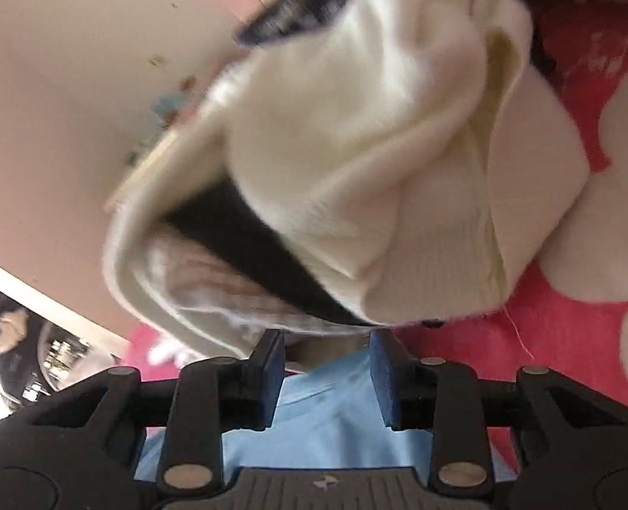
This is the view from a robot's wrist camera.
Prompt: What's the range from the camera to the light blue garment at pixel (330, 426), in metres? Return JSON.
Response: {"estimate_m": 0.310}

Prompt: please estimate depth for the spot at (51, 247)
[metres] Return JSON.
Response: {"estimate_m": 1.479}

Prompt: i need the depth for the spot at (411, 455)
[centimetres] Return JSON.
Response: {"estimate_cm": 24.5}

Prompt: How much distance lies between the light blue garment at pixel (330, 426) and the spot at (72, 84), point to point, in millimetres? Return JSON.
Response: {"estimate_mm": 1770}

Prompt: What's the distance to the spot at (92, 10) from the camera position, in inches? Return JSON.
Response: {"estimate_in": 50.9}

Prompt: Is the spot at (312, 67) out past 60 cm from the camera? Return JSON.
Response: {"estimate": false}

